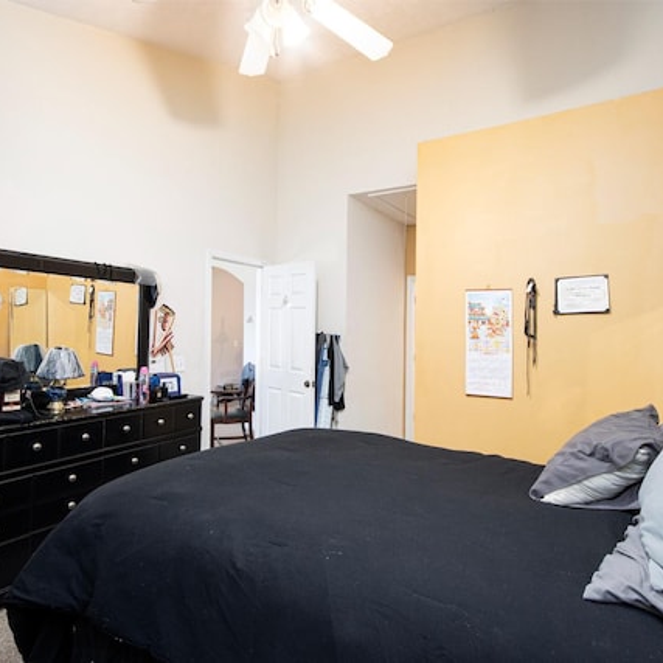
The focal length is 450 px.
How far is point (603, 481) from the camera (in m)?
1.373
